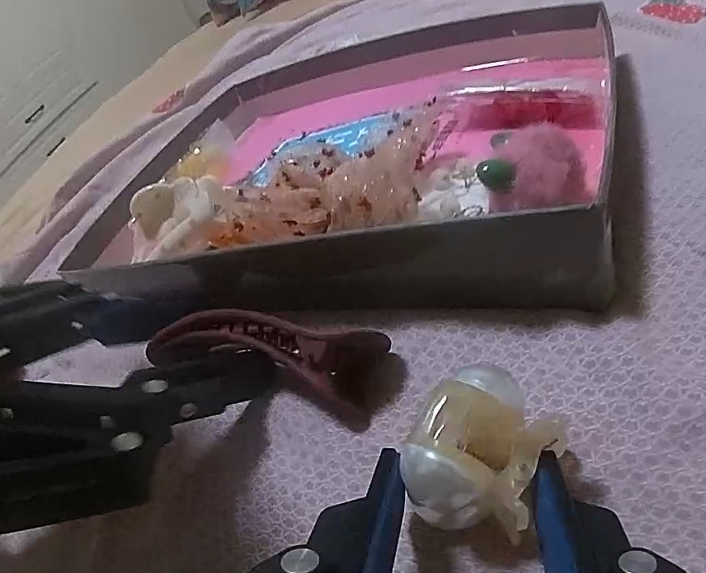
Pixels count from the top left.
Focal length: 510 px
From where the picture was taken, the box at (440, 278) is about 160 millimetres away.
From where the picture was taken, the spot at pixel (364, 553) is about 79 millimetres away.
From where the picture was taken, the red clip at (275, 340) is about 163 millimetres away.
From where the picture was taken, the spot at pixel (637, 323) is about 132 millimetres away.
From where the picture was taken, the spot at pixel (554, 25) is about 278 millimetres away.
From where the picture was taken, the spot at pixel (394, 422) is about 147 millimetres away.
